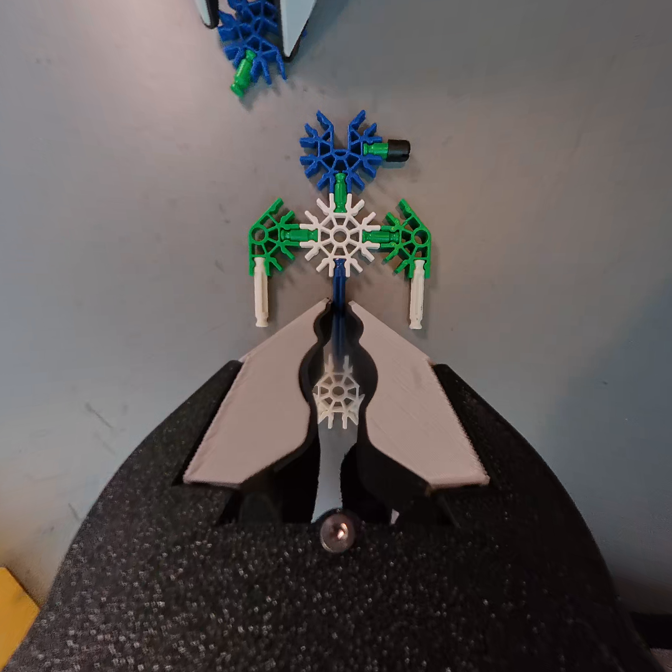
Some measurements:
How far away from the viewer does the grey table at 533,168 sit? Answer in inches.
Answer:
5.7
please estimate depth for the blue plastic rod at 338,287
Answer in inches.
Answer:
5.9
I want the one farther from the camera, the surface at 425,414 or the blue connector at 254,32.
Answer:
blue connector at 254,32
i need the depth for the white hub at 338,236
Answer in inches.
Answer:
6.0
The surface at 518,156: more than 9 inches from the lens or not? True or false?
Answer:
false
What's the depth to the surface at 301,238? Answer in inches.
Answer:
5.8
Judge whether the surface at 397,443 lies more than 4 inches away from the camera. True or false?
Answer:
false
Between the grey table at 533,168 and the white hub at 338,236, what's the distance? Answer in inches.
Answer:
3.9
